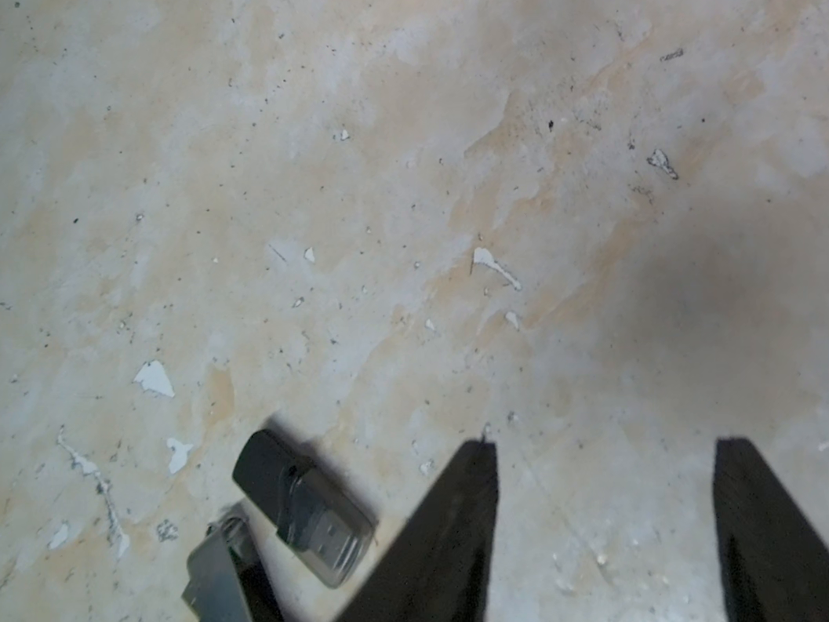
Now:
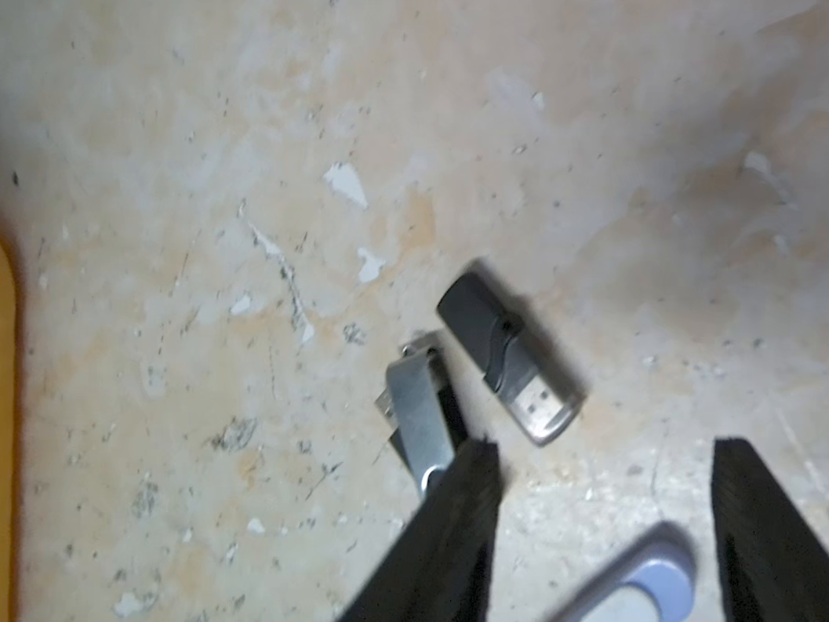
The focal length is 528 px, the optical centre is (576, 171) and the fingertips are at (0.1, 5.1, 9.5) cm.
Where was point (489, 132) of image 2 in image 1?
[273, 294]
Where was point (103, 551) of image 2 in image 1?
out of view
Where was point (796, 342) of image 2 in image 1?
[540, 405]
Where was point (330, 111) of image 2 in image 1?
[139, 316]
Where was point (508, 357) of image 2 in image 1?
[295, 502]
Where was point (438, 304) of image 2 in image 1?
[233, 472]
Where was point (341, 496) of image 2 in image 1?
out of view
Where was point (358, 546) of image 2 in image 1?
out of view
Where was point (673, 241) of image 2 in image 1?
[430, 345]
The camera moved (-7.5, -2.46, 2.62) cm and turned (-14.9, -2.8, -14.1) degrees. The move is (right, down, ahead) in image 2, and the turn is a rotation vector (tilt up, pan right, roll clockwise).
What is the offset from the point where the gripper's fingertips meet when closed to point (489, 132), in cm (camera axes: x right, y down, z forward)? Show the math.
Match in image 1: (273, 294)
Lens distortion: small
Corrected for the turn = (273, 294) rotated by (14.9, 2.8, 14.1) degrees = (305, 83)
Parallax in x = 305 - 489 = -184 px
Pixels from centre = 305 - 576 = -271 px
Depth = (focal length × move right - pixels from centre × move ahead) / parallax = (528 × (-7.5) - (-271) × 2.62) / (-184) = (-3960 - (-710.02)) / (-184) = -3249.98 / (-184) = 17.7 cm
Right of the camera = (x - centre x) × depth / focal length = (489 - 576) × 17.7 / 528 = -2.9 cm
Down from the camera = (y - centre y) × depth / focal length = (132 - 171) × 17.7 / 528 = -1.3 cm
Offset = (right, down, depth) - fingertips = (-2.9, -1.3, 17.7) - (0.1, 5.1, 9.5) = (-3.0, -6.4, 8.2) cm
Would the fingertips close on that exact spot? no
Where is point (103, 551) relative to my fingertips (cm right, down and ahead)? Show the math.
Match in image 1: out of view, so can't triangulate
Depth by eye ≈ 21.8 cm
Right of the camera ≈ -19.6 cm
Down from the camera ≈ 14.7 cm
Offset = (right, down, depth) - fingertips = (-19.6, 14.7, 21.8) - (0.1, 5.1, 9.5) = (-19.7, 9.6, 12.3) cm
Would the fingertips close on that exact spot? no
